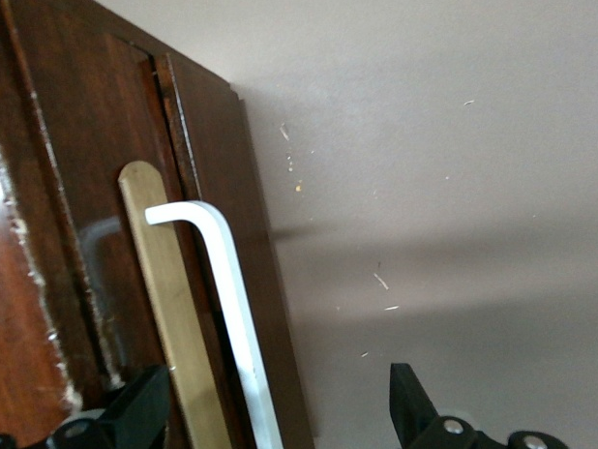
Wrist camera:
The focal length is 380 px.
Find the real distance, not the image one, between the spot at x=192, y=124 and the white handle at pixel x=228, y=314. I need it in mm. 109 millimeters
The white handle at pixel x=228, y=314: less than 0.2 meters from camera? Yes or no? Yes
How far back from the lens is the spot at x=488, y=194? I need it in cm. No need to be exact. That's 28 centimeters.
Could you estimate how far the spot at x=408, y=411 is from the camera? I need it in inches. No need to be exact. Estimated at 5 inches.
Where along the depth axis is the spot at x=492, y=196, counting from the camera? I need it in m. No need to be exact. The camera is 0.28 meters from the spot at x=492, y=196.
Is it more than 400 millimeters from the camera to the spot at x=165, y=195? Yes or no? No
